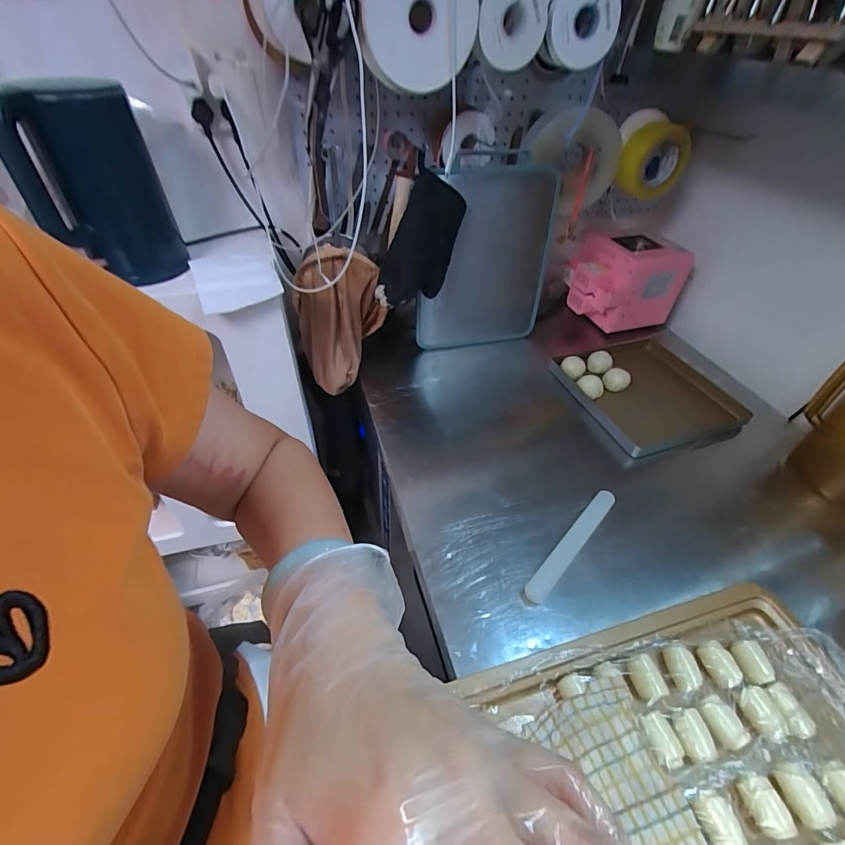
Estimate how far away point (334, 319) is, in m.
0.78
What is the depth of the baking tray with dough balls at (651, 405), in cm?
84.0
